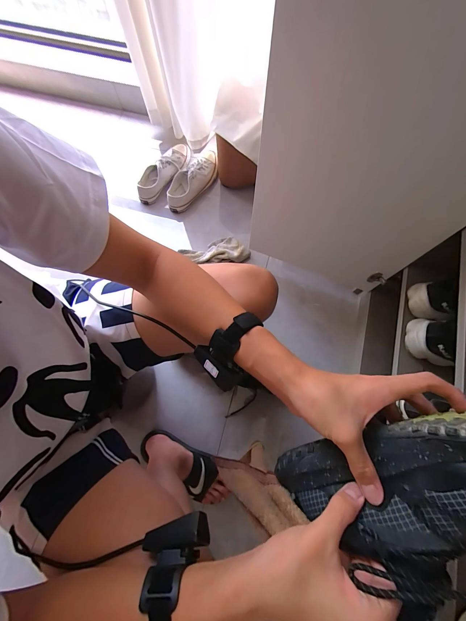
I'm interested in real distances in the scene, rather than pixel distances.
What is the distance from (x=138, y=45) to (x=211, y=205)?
548 mm

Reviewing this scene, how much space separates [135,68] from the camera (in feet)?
3.164

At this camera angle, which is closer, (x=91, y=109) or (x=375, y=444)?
(x=375, y=444)

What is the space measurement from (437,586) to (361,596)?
64 mm

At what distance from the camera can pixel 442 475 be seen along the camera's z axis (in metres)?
0.208

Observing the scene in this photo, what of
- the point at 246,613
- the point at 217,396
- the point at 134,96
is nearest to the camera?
the point at 246,613

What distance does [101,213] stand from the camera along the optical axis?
0.276 m

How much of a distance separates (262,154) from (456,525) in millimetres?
728

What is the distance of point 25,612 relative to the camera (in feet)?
0.827

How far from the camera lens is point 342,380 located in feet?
0.884

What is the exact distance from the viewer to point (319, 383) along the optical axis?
262 millimetres

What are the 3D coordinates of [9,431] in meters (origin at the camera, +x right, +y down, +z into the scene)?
(-0.239, 0.130, 0.277)

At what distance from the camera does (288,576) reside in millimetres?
207

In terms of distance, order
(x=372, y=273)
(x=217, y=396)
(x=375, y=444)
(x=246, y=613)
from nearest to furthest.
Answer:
(x=246, y=613), (x=375, y=444), (x=372, y=273), (x=217, y=396)

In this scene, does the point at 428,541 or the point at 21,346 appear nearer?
the point at 428,541

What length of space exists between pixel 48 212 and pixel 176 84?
1008mm

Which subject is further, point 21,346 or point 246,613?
point 21,346

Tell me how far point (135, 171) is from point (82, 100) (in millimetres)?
332

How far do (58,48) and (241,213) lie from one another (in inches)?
38.30

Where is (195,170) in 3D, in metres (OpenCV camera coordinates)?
(-0.141, -0.532, 0.986)

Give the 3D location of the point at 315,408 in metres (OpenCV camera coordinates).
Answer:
(0.080, 0.095, 0.252)

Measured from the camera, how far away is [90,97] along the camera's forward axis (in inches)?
44.75

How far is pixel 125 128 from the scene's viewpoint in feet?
3.812
